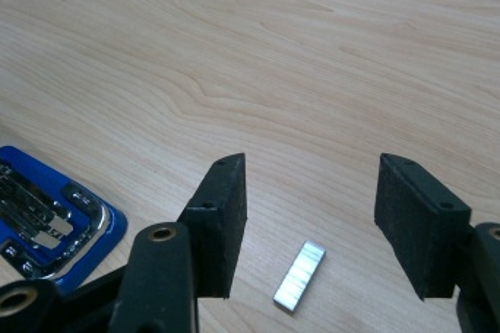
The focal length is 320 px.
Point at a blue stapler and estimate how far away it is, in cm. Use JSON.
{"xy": [53, 228], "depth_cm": 16.7}
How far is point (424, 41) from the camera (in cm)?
28.0
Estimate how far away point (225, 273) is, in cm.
7.5
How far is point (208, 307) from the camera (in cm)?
16.7
